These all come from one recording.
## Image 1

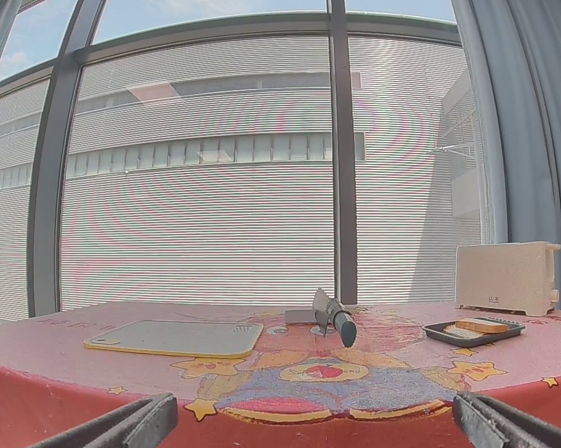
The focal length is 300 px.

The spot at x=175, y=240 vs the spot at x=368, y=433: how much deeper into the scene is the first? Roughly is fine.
Looks like 108 cm.

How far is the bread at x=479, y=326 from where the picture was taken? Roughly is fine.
Roughly 36 cm from the viewpoint.

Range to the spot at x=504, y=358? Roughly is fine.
Its depth is about 28 cm.

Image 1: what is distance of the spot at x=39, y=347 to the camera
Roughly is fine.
Maybe 35 cm.

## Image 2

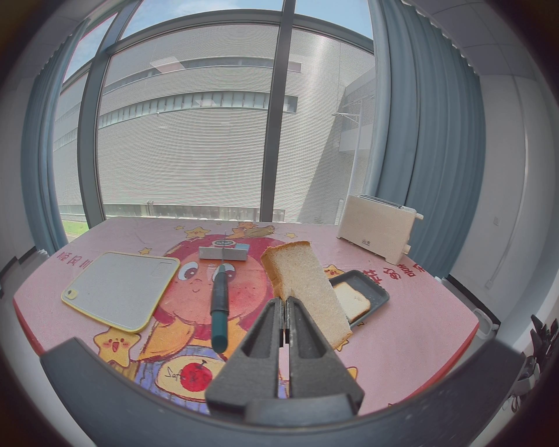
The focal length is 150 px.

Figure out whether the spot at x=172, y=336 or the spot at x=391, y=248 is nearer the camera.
Pretty sure it's the spot at x=172, y=336.

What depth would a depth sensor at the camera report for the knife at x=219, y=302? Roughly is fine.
Roughly 17 cm from the viewpoint.

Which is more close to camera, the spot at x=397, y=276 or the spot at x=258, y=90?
The spot at x=397, y=276, by the look of it.

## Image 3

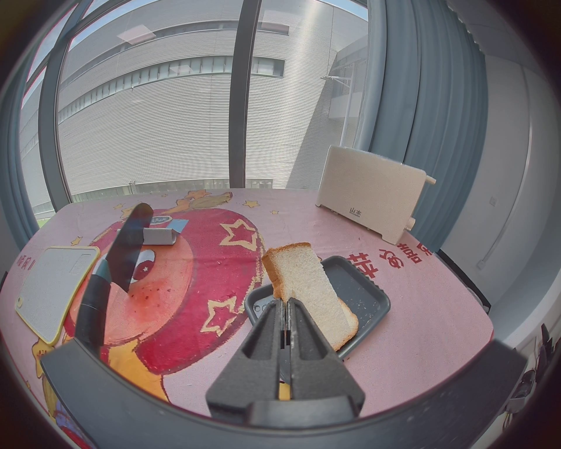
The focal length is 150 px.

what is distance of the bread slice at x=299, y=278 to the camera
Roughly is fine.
Maybe 10 cm.

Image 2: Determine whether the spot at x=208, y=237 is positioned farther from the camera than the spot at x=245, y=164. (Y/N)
N

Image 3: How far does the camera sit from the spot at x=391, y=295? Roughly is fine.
18 cm or so.

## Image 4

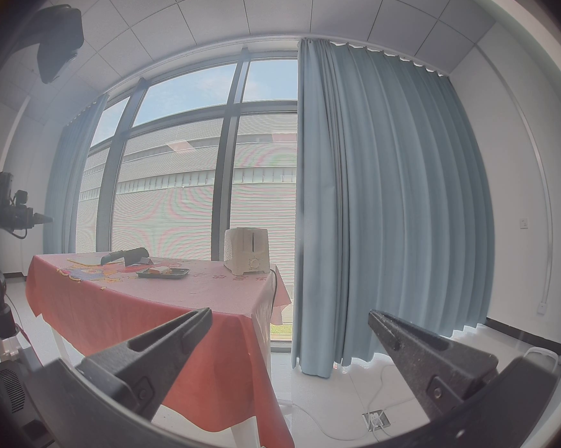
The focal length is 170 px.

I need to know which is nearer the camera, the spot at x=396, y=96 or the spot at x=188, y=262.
It looks like the spot at x=188, y=262 is nearer.

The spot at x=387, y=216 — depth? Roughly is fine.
Close to 96 cm.

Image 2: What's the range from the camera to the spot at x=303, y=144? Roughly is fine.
I'd say 80 cm.

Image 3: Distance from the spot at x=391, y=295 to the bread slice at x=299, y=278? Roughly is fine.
Roughly 18 cm in a straight line.

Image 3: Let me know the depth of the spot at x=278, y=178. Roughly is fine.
Close to 80 cm.

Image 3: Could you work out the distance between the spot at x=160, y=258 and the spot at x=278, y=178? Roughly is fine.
Estimated: 70 cm.

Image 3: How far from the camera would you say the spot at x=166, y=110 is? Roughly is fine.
Close to 51 cm.

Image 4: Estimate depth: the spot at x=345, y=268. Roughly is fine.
Roughly 94 cm from the viewpoint.

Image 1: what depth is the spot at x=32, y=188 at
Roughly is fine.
127 cm or so.

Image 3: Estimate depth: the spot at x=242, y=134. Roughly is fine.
Maybe 62 cm.

